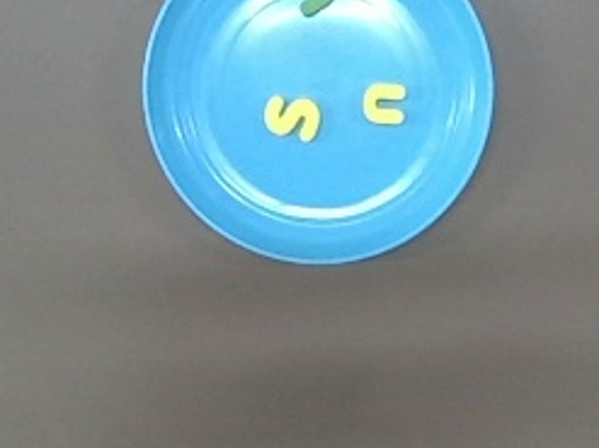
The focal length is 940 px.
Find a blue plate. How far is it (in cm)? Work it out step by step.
Pixel: (316, 71)
Edges: (144, 89), (493, 89)
Apparent size = 493 - 144 = 349 px
Actual size ~ 19.8 cm
Depth = focal length * actual size / apparent size = 940 * 19.8 / 349 = 53.3 cm
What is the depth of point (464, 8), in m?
0.52
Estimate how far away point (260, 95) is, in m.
0.55
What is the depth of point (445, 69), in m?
0.54
